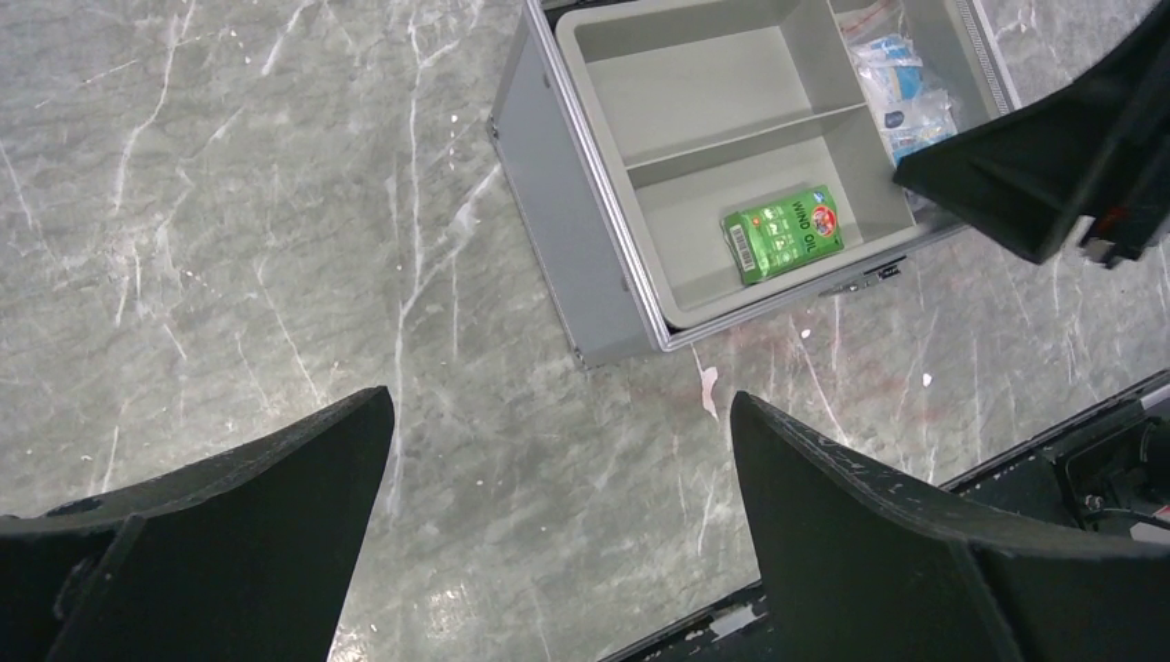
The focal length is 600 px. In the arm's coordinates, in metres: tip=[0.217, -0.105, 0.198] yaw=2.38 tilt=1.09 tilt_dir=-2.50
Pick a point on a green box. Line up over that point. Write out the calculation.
Green box: at (781, 233)
Spot straight below the gripper: (466, 424)
Gap right in the picture ≈ 0.132 m
Gap up in the picture ≈ 0.089 m
Picture right, in the arm's axes = (cos(yaw), sin(yaw)) = (cos(2.38), sin(2.38)) = (-0.724, 0.690)
Picture up, in the arm's axes = (-sin(yaw), cos(yaw)) = (-0.690, -0.724)
Move = gap right × picture right + gap up × picture up = 0.132 × (-0.724, 0.690) + 0.089 × (-0.690, -0.724) = (-0.157, 0.027) m
Target = tip + move = (0.217, -0.105) + (-0.157, 0.027) = (0.060, -0.078) m
Distance to move = √((-0.157)² + 0.027²) = 0.159 m
Lined up already (within 0.02 m)? 0.159 ≥ 0.02, so no
